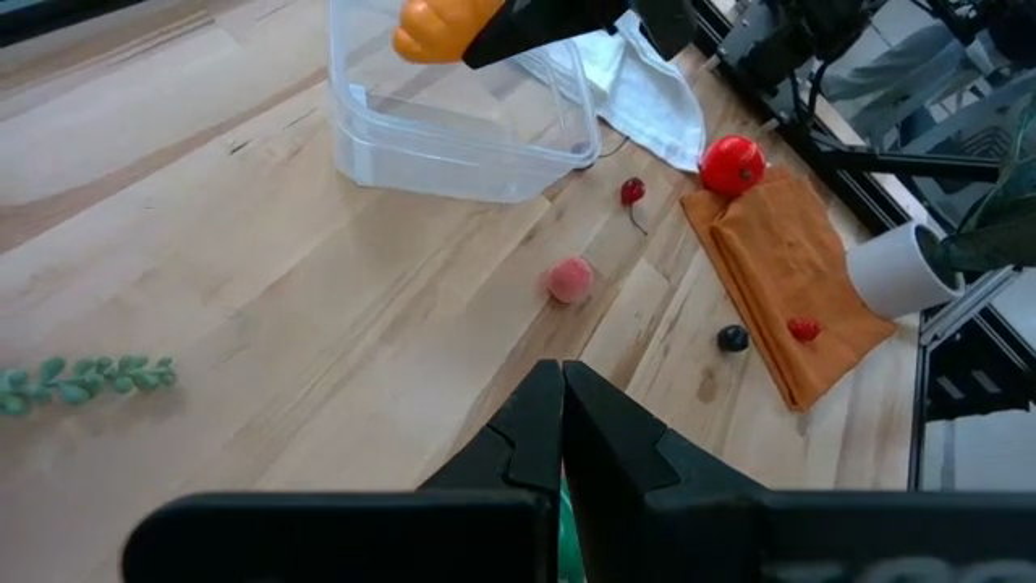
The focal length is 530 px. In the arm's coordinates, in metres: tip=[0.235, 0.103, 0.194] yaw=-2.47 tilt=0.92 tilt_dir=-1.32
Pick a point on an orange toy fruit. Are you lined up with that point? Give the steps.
Orange toy fruit: at (441, 26)
Where the gripper would land if lowered vertically: (354, 490)
Error right in the image ≈ -0.010 m (measured parallel to the ground, though from here the point appears right of the landing spot)
Error up in the image ≈ 0.227 m
Image right, in the arm's axes = (cos(yaw), sin(yaw)) = (cos(-2.47), sin(-2.47)) = (-0.783, -0.622)
Image up, in the arm's axes = (-sin(yaw), cos(yaw)) = (0.622, -0.783)
Move = error right × image right + error up × image up = -0.010 × (-0.783, -0.622) + 0.227 × (0.622, -0.783) = (0.149, -0.172) m
Target = tip + move = (0.235, 0.103) + (0.149, -0.172) = (0.384, -0.069) m
Distance to move = √(0.149² + (-0.172)²) = 0.228 m
Lined up (within 0.02 m)? 0.228 ≥ 0.02, so no
